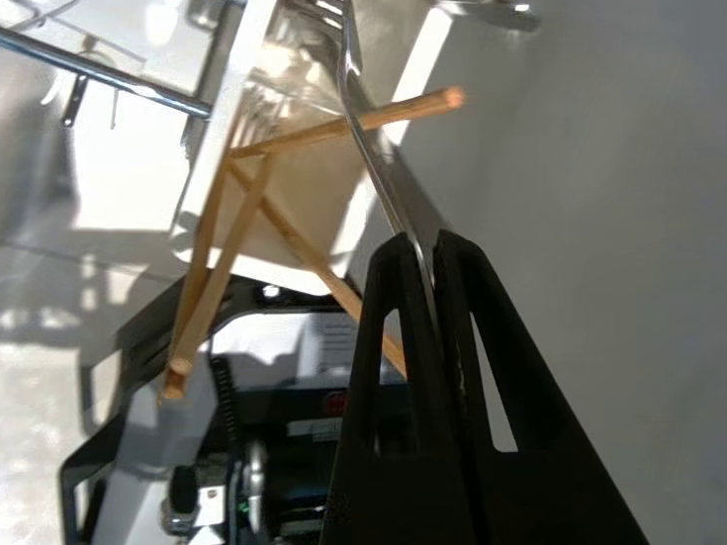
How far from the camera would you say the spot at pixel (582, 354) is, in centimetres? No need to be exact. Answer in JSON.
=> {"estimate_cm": 21}
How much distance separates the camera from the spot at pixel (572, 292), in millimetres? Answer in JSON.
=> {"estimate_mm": 224}
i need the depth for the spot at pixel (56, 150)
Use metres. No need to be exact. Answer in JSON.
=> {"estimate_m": 0.77}
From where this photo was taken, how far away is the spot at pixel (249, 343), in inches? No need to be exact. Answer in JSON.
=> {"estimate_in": 28}
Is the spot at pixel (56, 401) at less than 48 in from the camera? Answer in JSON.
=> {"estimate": true}
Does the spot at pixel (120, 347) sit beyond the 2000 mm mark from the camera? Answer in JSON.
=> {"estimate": false}
